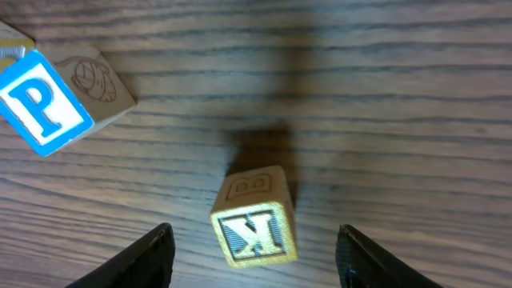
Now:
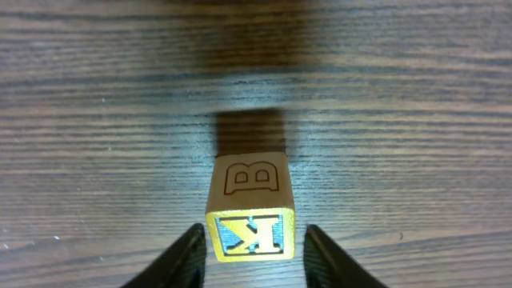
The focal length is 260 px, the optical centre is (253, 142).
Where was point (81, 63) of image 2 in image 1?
[57, 270]
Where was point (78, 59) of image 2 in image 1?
[56, 268]
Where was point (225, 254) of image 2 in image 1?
moved
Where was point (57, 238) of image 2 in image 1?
out of view
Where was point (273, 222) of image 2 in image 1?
moved
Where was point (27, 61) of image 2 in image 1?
[30, 264]
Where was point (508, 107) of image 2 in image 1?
out of view
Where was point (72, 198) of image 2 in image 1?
out of view
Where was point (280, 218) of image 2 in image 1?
moved
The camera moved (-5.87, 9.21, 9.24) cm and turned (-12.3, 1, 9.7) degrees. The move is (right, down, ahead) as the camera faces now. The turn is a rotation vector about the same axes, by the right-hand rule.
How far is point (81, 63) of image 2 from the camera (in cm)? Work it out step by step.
Match in image 1: (57, 270)
Lens distortion: small
Without the rotation = (57, 270) rotated by (12.3, -1, -9.7) degrees = (86, 236)
Shift in y = 236 - 63 = 173 px
Pixels from centre = 236 - 142 = 94 px
Depth = (focal length * move down - pixels from centre * move ahead) / shift = (260 * 9.21 - 94 * 9.24) / 173 = (2394.6 - 868.56) / 173 = 1526.04 / 173 = 8.8 cm
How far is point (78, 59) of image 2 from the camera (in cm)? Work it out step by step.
Match in image 1: (56, 268)
Lens distortion: small
Without the rotation = (56, 268) rotated by (12.3, -1, -9.7) degrees = (84, 234)
Shift in y = 234 - 59 = 175 px
Pixels from centre = 234 - 142 = 92 px
Depth = (focal length * move down - pixels from centre * move ahead) / shift = (260 * 9.21 - 92 * 9.24) / 175 = (2394.6 - 850.08) / 175 = 1544.52 / 175 = 8.8 cm
